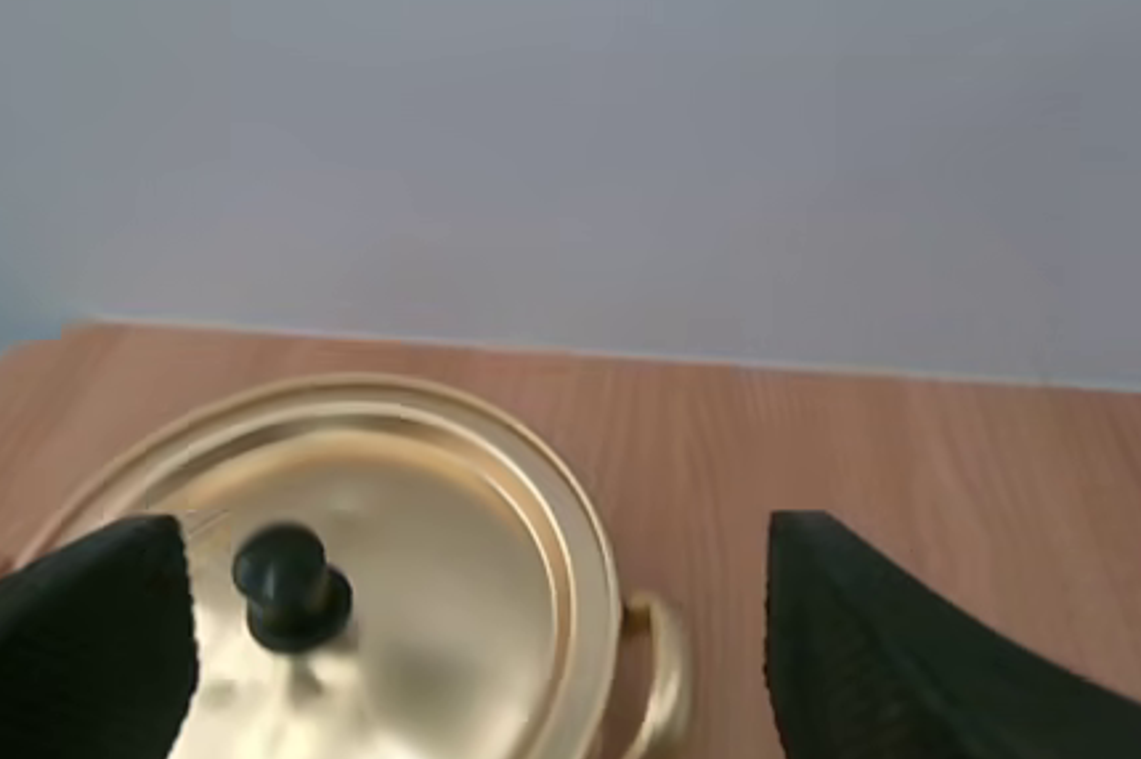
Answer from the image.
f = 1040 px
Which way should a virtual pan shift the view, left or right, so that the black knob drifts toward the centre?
left
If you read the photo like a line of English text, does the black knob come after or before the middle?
before
